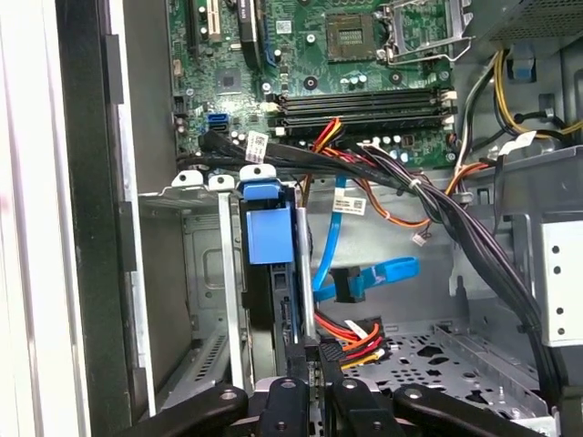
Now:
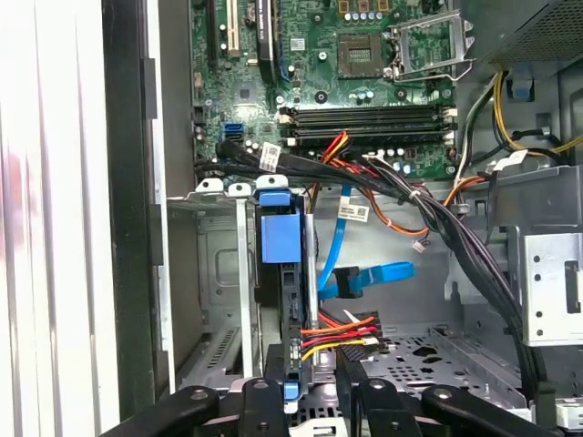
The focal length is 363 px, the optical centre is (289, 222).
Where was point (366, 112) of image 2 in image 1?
[359, 97]
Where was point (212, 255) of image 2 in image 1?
[200, 256]
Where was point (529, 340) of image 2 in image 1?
[550, 339]
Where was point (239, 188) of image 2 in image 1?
[220, 180]
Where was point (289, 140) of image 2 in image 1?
[277, 130]
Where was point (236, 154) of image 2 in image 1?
[220, 145]
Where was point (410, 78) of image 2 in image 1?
[405, 60]
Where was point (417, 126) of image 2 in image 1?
[414, 110]
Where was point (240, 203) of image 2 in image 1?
[222, 197]
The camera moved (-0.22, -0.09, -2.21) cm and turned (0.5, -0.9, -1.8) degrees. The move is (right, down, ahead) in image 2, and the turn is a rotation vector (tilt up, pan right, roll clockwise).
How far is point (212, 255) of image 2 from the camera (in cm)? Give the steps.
Same point in image 1: (200, 256)
Lens distortion: small
Corrected for the turn = (200, 256) rotated by (-0.5, 0.9, 1.8) degrees = (205, 256)
Disparity in x = 205 − 212 = -7 px, too small to triangulate
Depth by eye ≈ 34.7 cm
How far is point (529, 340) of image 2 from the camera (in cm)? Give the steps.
Same point in image 1: (550, 339)
Lens distortion: small
Corrected for the turn = (550, 339) rotated by (-0.5, 0.9, 1.8) degrees = (556, 352)
Disparity in x = 556 − 529 = 27 px
Pixels from centre = 556 − 289 = 267 px
Depth = (focal length × move right − pixels from centre × move ahead) ÷ disparity = (363 × (-0.22) − 267 × (-2.21)) ÷ 27 = (-79.86 − (-590.07)) ÷ 27 = 510.21 ÷ 27 = 18.9 cm
